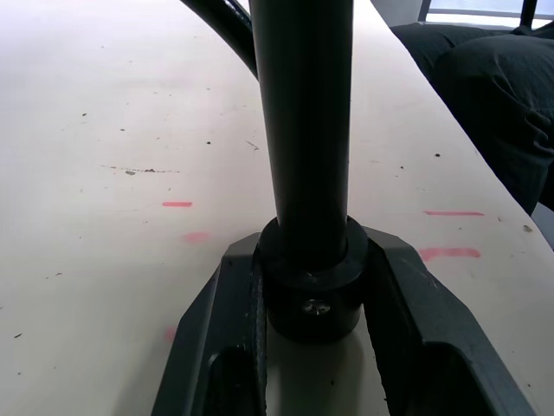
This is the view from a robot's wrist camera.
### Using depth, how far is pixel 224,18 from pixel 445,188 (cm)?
Around 11.6cm.

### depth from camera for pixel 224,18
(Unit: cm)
Close to 7.4cm.

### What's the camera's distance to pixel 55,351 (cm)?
Depth: 8.9cm.

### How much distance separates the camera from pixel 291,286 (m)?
0.073m, roughly.

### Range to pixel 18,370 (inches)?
Somewhere near 3.4in.

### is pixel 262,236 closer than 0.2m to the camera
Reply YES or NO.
YES

